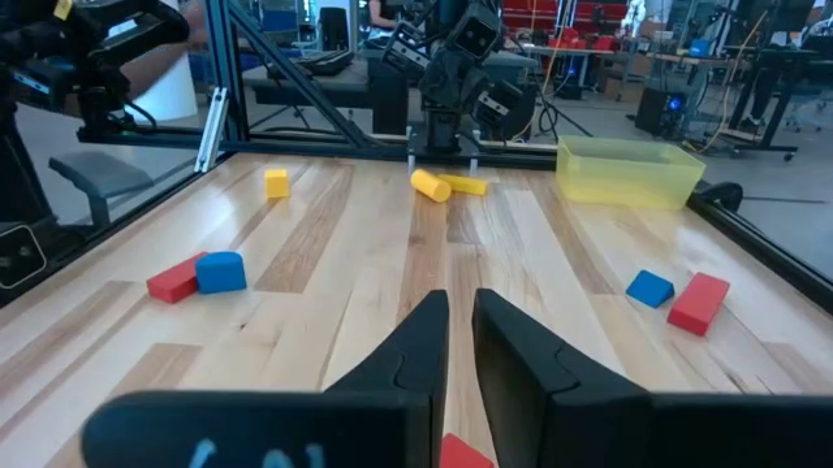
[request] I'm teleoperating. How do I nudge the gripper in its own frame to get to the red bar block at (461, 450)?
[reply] right 1.3 cm; down 14.5 cm; forward 8.9 cm
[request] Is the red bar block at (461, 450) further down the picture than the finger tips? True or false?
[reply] true
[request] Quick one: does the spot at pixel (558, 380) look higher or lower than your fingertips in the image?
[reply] lower
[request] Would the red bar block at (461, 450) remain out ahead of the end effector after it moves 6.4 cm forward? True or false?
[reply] true
